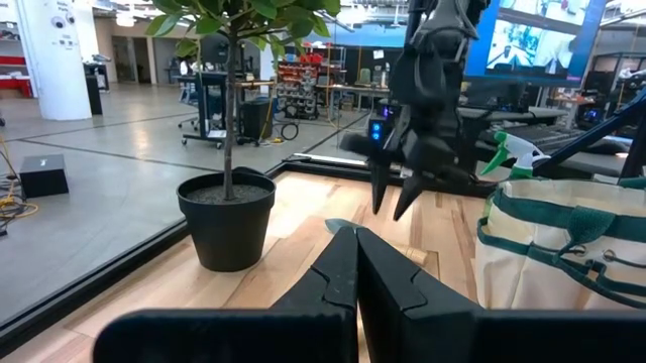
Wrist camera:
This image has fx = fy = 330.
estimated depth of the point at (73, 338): 30.4 cm.
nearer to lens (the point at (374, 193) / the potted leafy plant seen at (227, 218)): The potted leafy plant seen at (227, 218).
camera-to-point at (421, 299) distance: 6.1 cm.
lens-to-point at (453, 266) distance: 42.4 cm.
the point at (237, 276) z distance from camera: 39.3 cm.
